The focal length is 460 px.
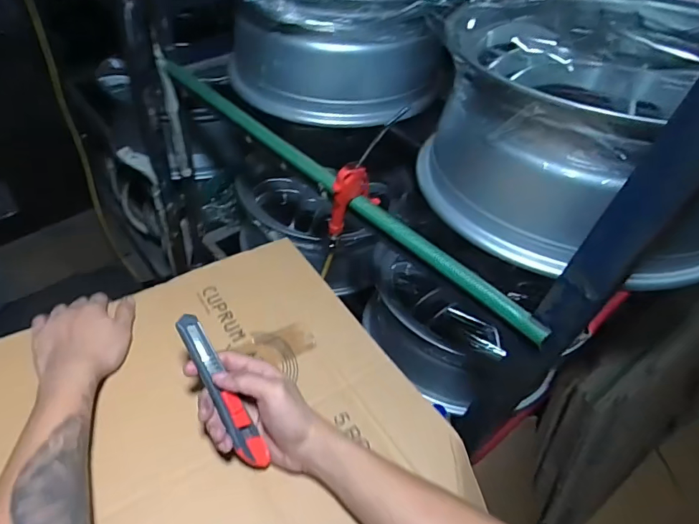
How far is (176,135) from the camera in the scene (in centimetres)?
112.0

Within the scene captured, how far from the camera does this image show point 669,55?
0.588m

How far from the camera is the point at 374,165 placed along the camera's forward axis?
131.9 cm

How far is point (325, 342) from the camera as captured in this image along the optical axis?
0.557 metres

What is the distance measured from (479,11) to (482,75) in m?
0.151

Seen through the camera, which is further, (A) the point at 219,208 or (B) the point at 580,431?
(A) the point at 219,208

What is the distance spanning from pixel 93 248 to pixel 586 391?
1912 mm

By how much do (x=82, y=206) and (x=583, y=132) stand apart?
2542 mm

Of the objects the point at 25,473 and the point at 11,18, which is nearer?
the point at 25,473

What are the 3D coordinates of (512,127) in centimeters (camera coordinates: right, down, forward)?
(18.5, -15.5, 57.6)

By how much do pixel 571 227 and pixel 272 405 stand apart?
0.419 metres

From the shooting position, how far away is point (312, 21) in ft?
2.636

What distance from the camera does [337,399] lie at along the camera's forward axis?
0.520 metres

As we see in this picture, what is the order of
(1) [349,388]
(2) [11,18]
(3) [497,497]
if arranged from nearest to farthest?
1. (1) [349,388]
2. (3) [497,497]
3. (2) [11,18]

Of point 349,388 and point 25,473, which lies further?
point 349,388

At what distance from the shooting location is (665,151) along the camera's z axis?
409 millimetres

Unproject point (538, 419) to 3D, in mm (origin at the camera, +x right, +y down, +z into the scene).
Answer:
(442, 377, 1146)

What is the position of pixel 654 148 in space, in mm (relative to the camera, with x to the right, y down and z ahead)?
(245, -91, 418)

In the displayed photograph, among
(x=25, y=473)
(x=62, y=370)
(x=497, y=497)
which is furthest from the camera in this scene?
(x=497, y=497)

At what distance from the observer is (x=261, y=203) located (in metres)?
1.279

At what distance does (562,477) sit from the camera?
115.9 cm

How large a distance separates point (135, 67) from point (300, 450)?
3.532 feet

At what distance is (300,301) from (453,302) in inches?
17.33
